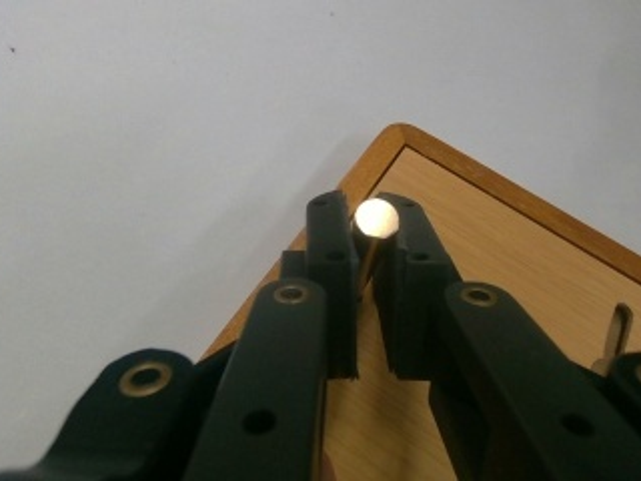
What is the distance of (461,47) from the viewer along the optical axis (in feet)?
0.648

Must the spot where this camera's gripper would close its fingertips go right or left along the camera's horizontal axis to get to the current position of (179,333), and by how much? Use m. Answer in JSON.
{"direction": "left", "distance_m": 0.051}

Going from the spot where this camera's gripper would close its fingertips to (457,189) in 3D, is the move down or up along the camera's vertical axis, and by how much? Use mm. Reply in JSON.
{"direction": "up", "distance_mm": 22}

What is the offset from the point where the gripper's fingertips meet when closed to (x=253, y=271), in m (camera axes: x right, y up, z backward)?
(-0.033, -0.002, -0.019)

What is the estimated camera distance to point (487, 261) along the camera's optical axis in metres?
0.106

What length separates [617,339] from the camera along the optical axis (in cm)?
10.2

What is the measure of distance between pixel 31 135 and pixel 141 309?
7.3 cm

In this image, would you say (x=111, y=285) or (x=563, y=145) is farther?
(x=563, y=145)

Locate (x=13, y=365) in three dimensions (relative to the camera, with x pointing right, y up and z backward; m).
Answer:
(-0.078, -0.032, -0.112)

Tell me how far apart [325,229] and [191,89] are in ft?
0.337

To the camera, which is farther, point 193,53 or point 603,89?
point 603,89

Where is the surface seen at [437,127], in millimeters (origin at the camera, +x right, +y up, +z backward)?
(46, 45, -171)

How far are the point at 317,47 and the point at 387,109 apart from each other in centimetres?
4.2

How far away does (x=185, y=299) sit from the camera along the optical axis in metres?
0.126

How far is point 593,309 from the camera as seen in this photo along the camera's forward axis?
0.104m

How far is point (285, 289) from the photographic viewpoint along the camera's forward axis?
0.249ft

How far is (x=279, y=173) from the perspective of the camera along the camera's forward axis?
15.1cm

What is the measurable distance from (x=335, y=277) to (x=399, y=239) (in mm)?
15

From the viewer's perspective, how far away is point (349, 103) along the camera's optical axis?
0.559ft

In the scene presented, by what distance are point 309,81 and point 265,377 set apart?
141 mm

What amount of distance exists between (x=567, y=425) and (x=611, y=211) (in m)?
0.144

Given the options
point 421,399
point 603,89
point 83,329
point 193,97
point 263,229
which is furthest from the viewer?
point 603,89

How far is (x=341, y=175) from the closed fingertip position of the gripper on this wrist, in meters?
0.051

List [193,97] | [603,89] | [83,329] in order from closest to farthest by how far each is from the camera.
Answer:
[83,329], [193,97], [603,89]

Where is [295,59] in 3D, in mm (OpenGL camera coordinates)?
(-10, 74, -178)

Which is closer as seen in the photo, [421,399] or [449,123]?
[421,399]

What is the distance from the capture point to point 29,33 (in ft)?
0.540
